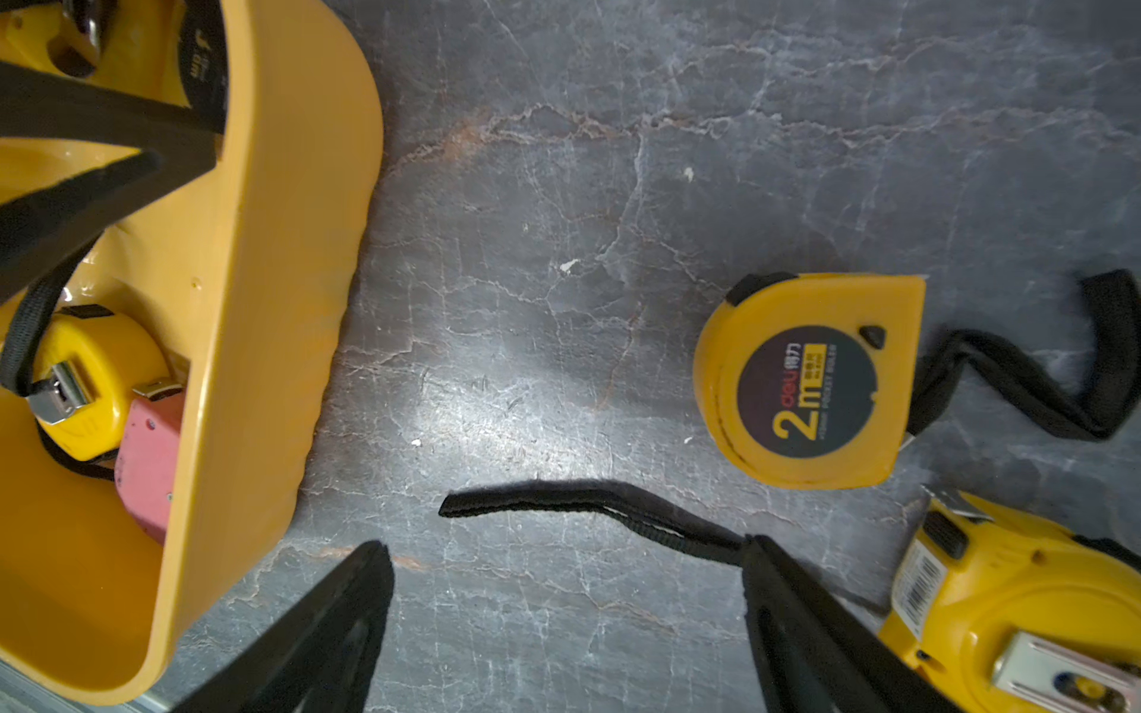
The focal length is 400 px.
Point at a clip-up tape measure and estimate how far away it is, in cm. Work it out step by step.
Position in the image: (810, 343)
Edges: (804, 488), (811, 274)
Size in pixels = √((811 - 804)² + (488 - 274)²) = 214 px
Real size ≈ 5.7 cm
Depth = focal length · real size / size in pixels = 400 · 5.7 / 214 = 10.7 cm
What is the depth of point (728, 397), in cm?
11.3
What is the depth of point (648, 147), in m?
0.130
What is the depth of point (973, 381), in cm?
12.5
